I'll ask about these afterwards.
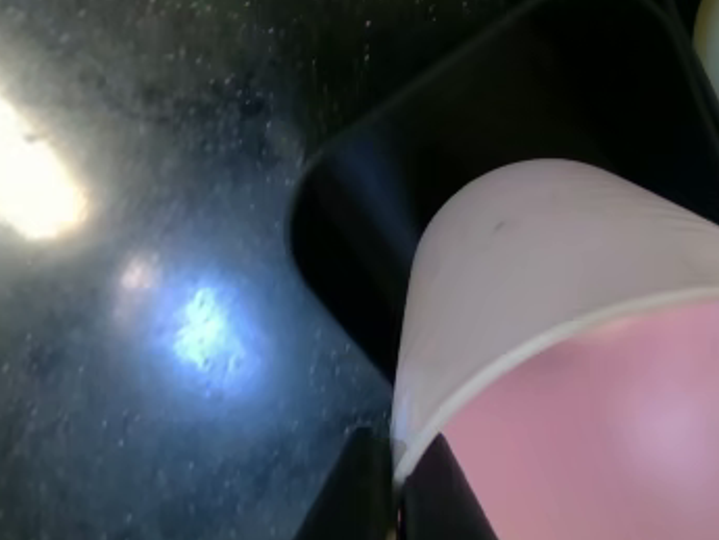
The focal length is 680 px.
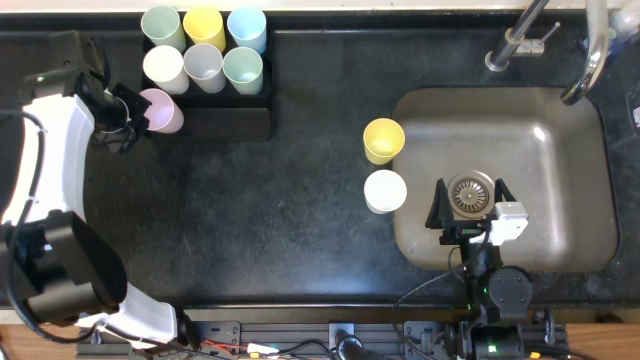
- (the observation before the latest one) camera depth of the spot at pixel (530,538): 5 inches
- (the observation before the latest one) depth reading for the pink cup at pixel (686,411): 5 inches
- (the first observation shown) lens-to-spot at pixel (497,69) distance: 7 inches
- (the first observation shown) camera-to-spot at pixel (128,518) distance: 8 inches
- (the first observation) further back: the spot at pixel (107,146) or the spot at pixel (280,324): the spot at pixel (280,324)
